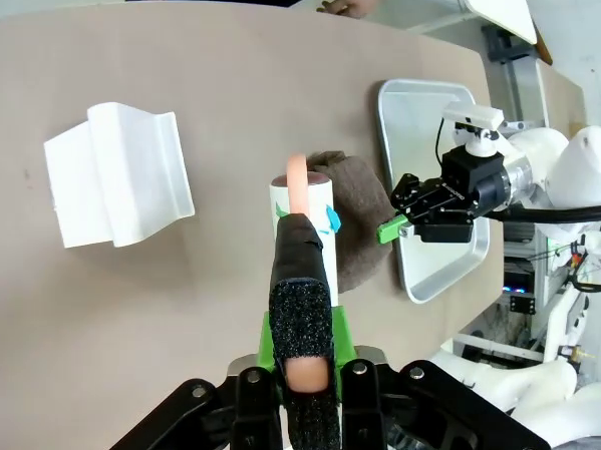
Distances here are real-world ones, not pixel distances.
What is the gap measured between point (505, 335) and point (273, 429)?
9.850ft

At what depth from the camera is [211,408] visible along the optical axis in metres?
0.096

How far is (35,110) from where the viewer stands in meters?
0.268

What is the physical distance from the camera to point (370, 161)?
525 mm

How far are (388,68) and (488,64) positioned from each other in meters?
2.989

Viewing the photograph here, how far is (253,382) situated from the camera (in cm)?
10.1

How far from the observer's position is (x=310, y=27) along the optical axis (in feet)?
1.484

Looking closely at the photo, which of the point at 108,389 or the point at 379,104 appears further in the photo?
the point at 379,104

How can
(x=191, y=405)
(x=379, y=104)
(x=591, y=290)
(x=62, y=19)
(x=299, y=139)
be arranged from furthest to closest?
(x=591, y=290) → (x=379, y=104) → (x=299, y=139) → (x=62, y=19) → (x=191, y=405)

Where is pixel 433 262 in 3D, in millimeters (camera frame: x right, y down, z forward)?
(245, 67, 631)

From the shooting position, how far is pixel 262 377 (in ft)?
0.338

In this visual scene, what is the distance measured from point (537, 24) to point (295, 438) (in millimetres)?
4232

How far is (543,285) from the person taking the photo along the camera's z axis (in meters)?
1.631

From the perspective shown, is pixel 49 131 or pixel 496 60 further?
pixel 496 60

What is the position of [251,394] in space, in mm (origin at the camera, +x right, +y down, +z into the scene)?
(-14, 49, 96)

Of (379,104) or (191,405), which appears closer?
(191,405)

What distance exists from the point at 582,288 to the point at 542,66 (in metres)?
1.368

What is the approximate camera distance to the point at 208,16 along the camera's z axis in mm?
367

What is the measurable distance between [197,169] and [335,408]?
315 millimetres

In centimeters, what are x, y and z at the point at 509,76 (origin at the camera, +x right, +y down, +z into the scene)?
(212.3, -154.2, 307.6)

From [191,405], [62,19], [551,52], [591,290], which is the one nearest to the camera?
[191,405]

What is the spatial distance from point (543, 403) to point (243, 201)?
74.0 cm

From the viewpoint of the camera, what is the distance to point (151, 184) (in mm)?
285
